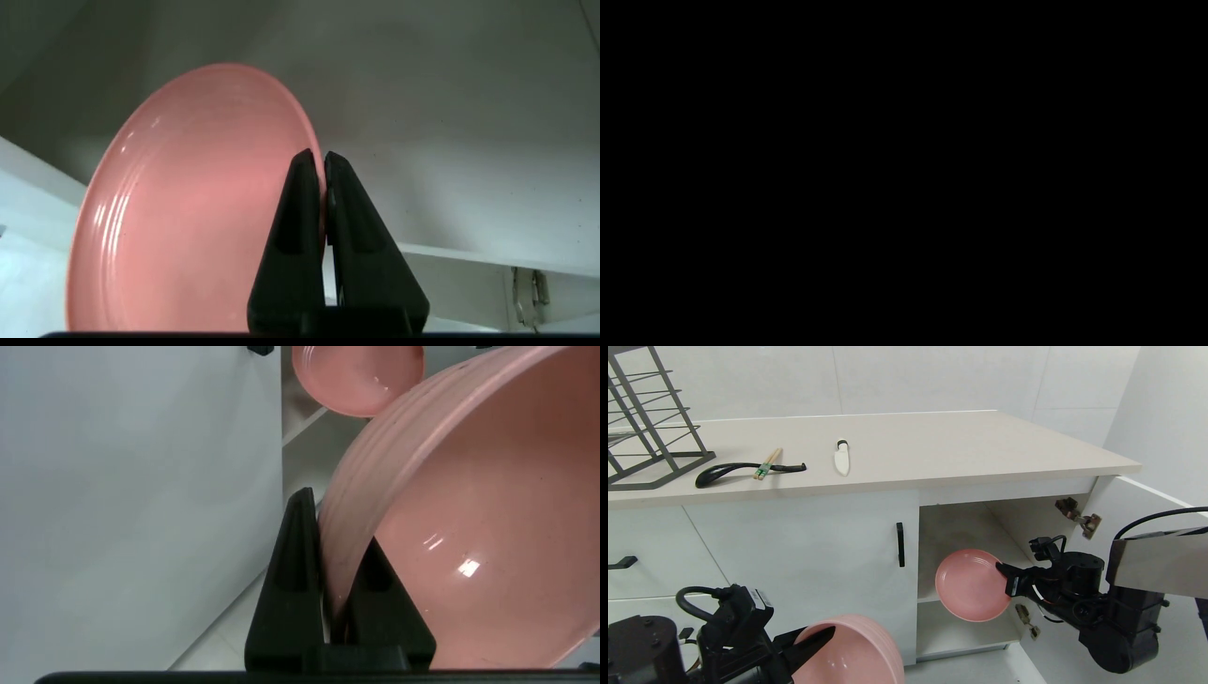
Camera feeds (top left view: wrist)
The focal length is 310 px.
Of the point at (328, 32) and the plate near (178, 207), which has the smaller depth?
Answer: the plate near (178, 207)
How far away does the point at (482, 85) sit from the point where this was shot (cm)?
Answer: 22.6 centimeters
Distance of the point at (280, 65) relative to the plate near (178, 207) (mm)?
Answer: 189 millimeters
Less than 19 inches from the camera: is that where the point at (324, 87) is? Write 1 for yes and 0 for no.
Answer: 1
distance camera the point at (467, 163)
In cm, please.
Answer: 20.1 centimeters
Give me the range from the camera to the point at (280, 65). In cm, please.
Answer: 30.1 centimeters
